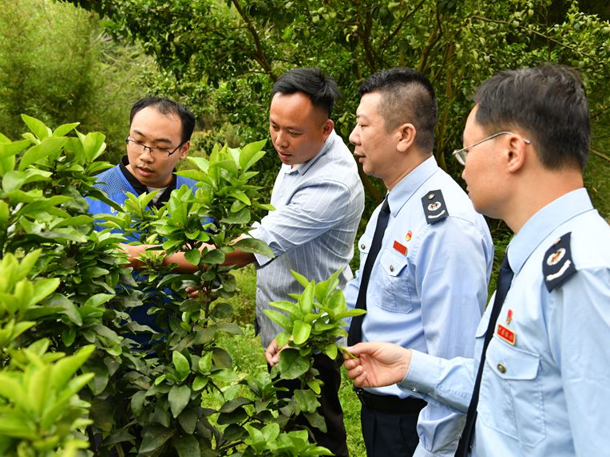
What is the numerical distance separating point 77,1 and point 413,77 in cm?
356

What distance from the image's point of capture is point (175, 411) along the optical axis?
5.36ft

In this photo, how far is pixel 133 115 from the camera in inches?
121

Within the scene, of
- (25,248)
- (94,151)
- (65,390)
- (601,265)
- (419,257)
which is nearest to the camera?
(65,390)

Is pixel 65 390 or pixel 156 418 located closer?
pixel 65 390

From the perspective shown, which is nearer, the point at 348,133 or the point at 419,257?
the point at 419,257

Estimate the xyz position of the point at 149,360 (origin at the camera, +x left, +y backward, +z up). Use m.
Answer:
(0.49, -1.94, -0.41)

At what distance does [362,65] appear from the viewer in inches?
237

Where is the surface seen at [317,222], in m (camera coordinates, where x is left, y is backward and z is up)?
(-0.05, -2.70, 0.03)

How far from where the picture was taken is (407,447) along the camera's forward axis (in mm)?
2290

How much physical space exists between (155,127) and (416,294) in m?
1.53

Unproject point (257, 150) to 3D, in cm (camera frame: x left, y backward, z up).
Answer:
(14, -182, 23)

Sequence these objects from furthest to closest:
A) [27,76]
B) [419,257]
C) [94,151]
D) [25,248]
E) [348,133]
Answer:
[27,76] > [348,133] > [419,257] > [94,151] > [25,248]

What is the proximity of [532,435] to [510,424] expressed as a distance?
0.24ft

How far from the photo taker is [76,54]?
42.5ft

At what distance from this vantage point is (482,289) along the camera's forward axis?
2.08 metres

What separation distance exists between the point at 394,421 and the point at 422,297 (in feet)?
1.77

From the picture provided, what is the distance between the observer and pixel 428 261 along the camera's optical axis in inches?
83.3

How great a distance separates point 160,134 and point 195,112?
3.82m

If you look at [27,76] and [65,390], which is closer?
[65,390]

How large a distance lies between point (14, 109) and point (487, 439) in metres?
13.3

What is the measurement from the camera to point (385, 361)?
188 centimetres

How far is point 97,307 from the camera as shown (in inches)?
60.4
